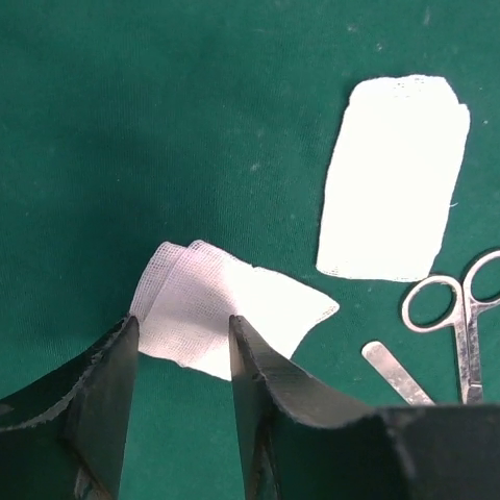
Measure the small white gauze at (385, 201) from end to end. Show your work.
True size ≈ 7.2 cm
Edge pixels: (367, 278), (417, 75)
Size in the image = √((417 − 367)² + (278 − 75)²) = 209 px
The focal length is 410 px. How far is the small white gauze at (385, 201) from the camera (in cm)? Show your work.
Distance = focal length × true size ÷ size in the image = 410 × 7.2 ÷ 209 = 14.1 cm
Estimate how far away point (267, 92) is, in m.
0.119
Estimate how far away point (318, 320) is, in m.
0.162
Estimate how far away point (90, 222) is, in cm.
12.8
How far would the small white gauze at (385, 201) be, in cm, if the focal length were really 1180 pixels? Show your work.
Distance = focal length × true size ÷ size in the image = 1180 × 7.2 ÷ 209 = 40.7 cm
